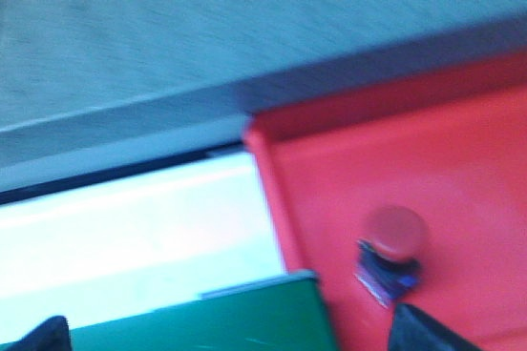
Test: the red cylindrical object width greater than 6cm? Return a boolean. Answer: False
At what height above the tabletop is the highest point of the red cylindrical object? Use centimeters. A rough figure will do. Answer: 8cm.
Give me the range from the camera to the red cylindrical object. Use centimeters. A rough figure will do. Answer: 30cm.
